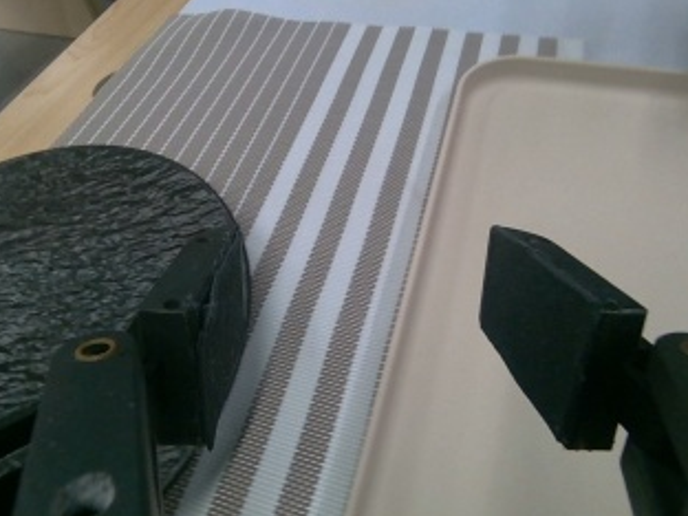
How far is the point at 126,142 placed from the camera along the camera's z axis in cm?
28.1

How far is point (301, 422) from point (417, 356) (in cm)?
5.2

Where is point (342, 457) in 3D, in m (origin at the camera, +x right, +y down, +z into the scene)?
(-0.001, 0.073, 0.174)

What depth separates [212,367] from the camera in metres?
0.078

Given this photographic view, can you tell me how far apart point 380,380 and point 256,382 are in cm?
5.1

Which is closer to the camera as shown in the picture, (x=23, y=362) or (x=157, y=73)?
(x=23, y=362)

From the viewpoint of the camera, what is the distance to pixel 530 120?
0.264m

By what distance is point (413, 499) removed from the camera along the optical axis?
16.2 centimetres

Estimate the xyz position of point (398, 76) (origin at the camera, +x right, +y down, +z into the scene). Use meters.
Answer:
(0.033, -0.114, 0.300)

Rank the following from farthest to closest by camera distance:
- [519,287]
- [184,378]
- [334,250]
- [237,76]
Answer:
[237,76] → [334,250] → [519,287] → [184,378]

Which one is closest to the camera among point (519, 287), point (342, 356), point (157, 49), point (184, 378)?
point (184, 378)

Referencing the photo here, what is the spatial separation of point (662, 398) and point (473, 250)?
0.505 ft

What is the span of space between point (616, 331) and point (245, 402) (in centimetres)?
14.6

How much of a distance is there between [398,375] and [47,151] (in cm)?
21.3

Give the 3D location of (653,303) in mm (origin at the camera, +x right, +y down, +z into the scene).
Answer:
(124, 18, 199)

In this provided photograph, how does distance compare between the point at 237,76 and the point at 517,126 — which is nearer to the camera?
the point at 517,126

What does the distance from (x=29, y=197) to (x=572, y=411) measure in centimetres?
25.9

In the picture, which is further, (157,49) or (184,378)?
(157,49)

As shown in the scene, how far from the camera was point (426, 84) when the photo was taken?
29.3 centimetres

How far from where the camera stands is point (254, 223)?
239 millimetres

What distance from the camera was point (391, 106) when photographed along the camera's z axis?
0.929 feet

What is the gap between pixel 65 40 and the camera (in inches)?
57.70

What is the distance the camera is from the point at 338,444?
17.7cm
